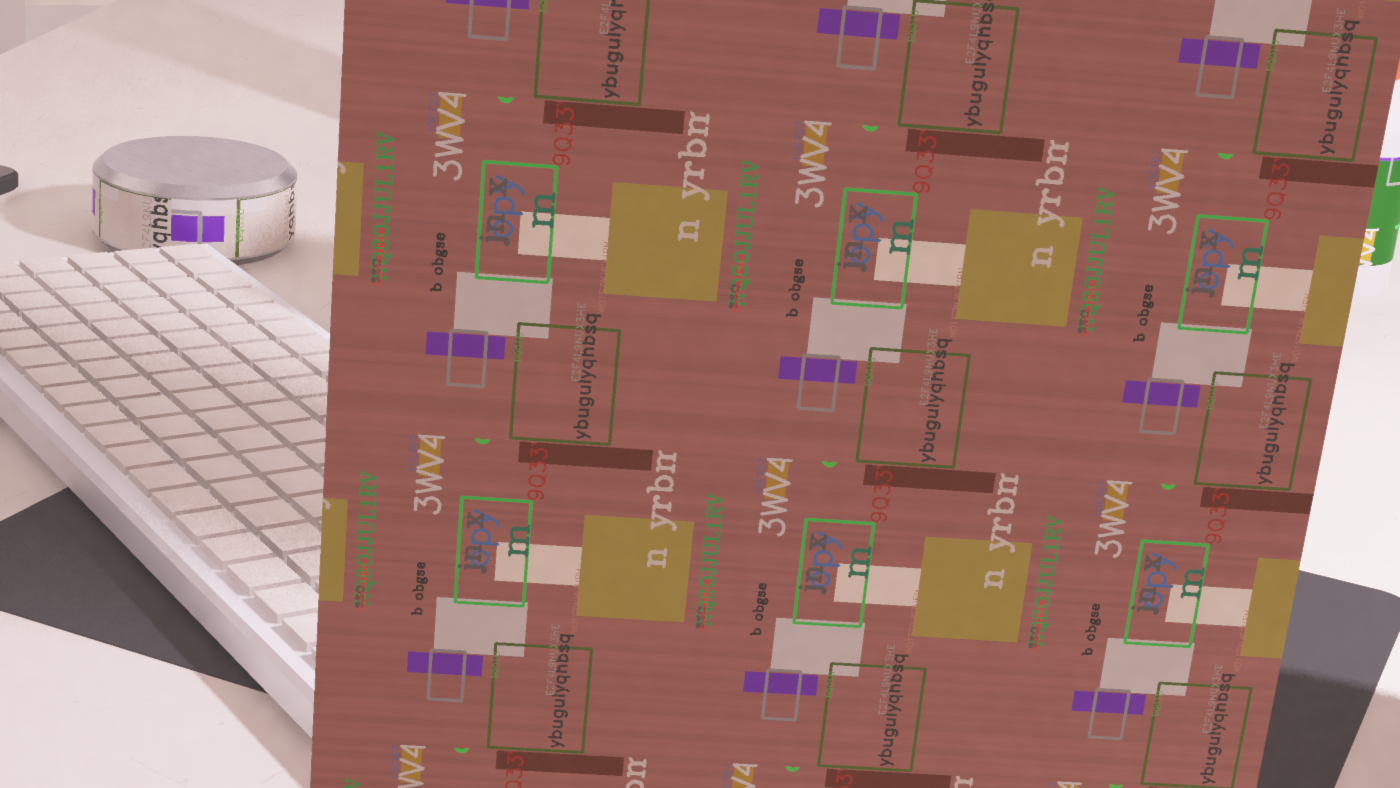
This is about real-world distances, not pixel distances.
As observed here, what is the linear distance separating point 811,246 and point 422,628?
0.108 m

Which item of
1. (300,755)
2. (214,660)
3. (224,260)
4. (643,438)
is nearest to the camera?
(643,438)

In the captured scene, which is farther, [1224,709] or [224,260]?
[224,260]

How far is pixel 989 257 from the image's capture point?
464 millimetres

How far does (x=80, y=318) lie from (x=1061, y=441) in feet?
1.703

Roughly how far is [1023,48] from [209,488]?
1.289 ft

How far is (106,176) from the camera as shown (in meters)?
1.016

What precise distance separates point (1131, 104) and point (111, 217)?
64.8 centimetres

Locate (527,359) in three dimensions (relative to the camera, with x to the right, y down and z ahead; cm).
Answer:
(-3.3, -0.7, 46.6)

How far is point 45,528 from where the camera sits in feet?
2.512

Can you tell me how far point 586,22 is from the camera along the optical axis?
0.444 m

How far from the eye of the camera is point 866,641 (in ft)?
1.613

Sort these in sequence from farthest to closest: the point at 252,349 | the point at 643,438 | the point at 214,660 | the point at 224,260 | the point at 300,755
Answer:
1. the point at 224,260
2. the point at 252,349
3. the point at 214,660
4. the point at 300,755
5. the point at 643,438

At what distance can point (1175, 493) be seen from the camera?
484 mm

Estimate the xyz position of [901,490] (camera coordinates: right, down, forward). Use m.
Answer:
(0.039, 0.019, 0.480)

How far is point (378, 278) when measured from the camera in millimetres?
459

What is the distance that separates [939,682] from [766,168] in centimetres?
11.3

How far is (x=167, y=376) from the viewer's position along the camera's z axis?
33.48 inches

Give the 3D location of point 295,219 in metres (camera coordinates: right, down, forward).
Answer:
(-0.173, -0.075, 1.054)

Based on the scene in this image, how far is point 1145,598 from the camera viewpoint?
49.2 cm

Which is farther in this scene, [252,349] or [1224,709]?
[252,349]

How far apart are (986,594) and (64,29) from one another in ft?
3.348
